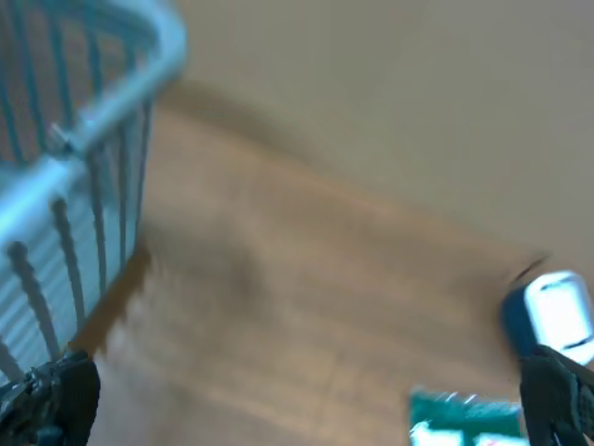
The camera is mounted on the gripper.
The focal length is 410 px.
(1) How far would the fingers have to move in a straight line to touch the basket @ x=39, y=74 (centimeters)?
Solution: 42.1 cm
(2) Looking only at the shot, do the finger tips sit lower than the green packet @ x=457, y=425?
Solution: no
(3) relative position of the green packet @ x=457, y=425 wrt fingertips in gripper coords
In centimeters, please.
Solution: right: 16.9 cm, down: 33.2 cm, forward: 24.4 cm
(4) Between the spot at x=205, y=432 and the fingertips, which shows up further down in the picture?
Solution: the spot at x=205, y=432
